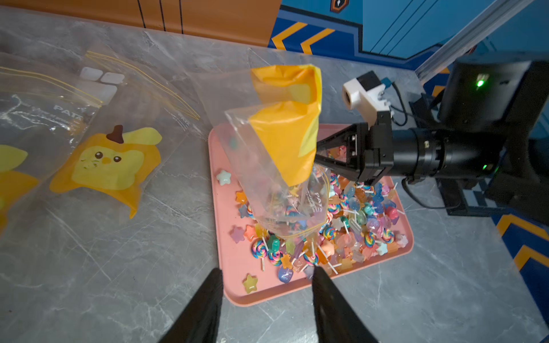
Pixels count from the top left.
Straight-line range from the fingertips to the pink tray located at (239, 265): eight inches.
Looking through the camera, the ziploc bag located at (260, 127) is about five inches away.
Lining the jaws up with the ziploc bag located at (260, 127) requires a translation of zero inches left and two inches up.
